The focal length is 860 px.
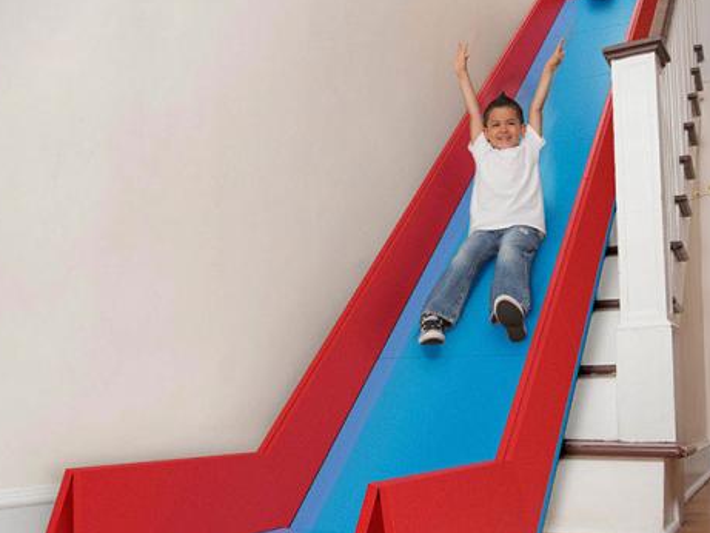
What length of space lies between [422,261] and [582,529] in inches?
47.9

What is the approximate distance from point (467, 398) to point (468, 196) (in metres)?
1.31

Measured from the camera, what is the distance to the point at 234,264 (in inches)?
92.3

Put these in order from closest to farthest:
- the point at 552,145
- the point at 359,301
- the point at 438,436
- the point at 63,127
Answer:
the point at 63,127 < the point at 438,436 < the point at 359,301 < the point at 552,145

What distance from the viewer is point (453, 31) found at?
4.05 meters

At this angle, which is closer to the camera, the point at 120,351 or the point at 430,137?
the point at 120,351

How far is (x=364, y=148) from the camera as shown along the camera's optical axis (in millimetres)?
3088

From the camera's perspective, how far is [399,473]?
7.20 ft

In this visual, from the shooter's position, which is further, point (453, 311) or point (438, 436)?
point (453, 311)

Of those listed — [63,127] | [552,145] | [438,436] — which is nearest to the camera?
[63,127]

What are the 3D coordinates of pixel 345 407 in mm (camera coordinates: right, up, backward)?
(-27, -410, -2511)

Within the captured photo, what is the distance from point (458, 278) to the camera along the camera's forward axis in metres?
2.81

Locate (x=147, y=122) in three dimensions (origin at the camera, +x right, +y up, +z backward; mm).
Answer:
(-508, 352, -2093)

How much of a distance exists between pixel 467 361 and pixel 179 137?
1039 millimetres

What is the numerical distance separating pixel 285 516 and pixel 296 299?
0.67 meters

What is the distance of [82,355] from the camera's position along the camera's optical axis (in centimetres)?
185

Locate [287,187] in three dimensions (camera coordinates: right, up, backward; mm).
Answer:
(-205, 239, -2607)

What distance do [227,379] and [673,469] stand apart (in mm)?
1208

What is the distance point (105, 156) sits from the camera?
1.96 m

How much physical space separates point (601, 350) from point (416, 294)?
72cm

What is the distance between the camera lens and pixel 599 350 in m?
2.48

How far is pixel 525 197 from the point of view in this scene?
2.93 metres

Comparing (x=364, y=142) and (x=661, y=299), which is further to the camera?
(x=364, y=142)
